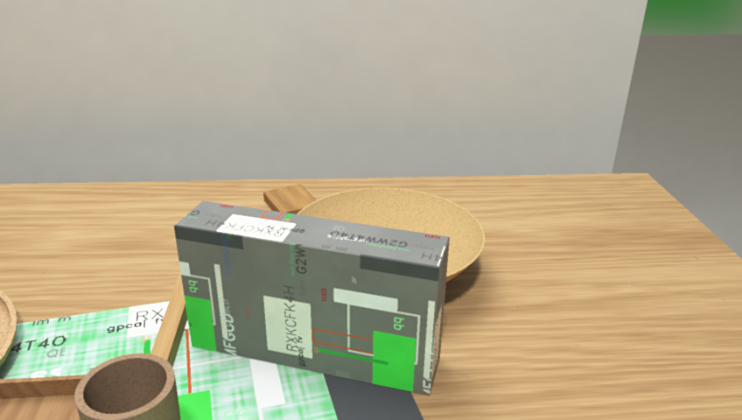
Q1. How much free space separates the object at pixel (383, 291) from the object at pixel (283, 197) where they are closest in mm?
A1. 156

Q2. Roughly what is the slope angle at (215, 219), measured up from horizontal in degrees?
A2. 0

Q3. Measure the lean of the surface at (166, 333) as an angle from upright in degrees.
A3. 90

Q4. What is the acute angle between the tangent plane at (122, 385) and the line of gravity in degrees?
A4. 1

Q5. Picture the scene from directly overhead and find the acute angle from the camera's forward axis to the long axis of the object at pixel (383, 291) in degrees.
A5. 75

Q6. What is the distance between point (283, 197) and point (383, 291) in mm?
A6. 287

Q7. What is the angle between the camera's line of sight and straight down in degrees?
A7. 62

